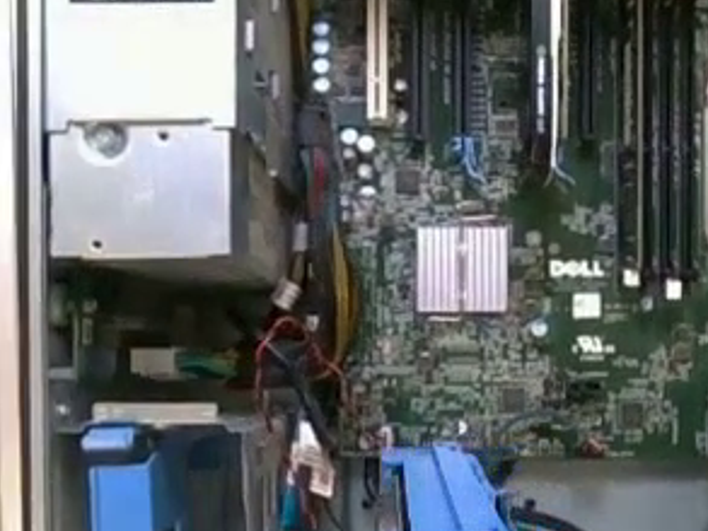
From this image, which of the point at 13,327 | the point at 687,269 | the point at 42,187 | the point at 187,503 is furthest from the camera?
the point at 13,327

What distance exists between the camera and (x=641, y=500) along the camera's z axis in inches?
18.43

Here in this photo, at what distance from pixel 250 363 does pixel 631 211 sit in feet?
0.644

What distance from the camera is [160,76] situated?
1.108ft

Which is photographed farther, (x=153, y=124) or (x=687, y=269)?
(x=687, y=269)

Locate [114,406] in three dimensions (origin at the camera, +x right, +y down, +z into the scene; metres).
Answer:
(-0.084, 0.050, 0.335)

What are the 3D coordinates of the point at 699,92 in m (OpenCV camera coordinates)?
(0.168, -0.083, 0.472)

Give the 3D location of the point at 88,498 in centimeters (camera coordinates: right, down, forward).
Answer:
(-10.3, 9.0, 36.3)

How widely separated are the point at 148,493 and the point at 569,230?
24.6 centimetres

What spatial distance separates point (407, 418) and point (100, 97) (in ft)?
0.708

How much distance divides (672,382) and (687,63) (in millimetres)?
154

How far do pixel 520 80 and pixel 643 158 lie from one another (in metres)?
0.071

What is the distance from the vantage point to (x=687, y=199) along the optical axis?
46.4 cm

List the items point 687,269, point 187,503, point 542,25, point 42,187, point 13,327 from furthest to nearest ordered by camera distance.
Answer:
1. point 13,327
2. point 687,269
3. point 542,25
4. point 187,503
5. point 42,187

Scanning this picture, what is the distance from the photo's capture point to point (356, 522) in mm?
476

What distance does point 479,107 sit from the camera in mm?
478

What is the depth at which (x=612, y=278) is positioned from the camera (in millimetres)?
467

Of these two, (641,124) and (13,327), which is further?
(13,327)

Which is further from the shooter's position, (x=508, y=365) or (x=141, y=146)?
(x=508, y=365)

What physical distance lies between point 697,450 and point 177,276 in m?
0.263

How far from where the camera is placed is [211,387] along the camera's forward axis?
0.408 meters

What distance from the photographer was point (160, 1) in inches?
13.39

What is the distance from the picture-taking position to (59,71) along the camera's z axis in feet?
1.113
